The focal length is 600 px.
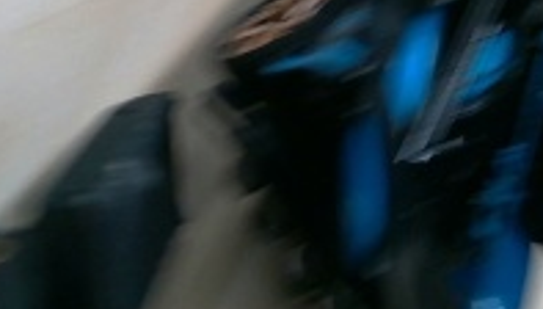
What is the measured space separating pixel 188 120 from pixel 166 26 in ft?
0.08

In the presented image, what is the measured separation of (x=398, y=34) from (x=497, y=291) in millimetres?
35

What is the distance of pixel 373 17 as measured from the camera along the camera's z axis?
7.5 cm

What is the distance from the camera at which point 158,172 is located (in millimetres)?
80

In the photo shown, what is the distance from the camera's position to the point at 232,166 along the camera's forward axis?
12.1 centimetres

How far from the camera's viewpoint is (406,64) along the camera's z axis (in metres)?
0.07

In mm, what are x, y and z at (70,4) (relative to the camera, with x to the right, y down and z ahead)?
(-42, -31, 124)

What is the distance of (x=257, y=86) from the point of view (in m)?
0.08

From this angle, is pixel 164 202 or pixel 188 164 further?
pixel 188 164

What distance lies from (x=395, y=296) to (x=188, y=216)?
50mm

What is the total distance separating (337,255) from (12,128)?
0.06m

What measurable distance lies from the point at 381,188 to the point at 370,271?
0.01 metres

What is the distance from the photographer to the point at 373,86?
0.239ft

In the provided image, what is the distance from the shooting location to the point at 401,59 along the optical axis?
0.244 ft

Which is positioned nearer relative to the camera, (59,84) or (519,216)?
(519,216)

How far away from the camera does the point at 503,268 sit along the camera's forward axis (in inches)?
3.11

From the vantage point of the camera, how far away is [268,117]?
8.6 centimetres

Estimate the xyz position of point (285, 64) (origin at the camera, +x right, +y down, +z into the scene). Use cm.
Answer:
(0.2, -1.2, 7.6)

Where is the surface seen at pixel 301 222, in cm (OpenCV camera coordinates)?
(0.5, 1.0, 9.2)

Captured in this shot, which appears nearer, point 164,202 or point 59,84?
point 164,202

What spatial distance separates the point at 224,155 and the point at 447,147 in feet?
0.18
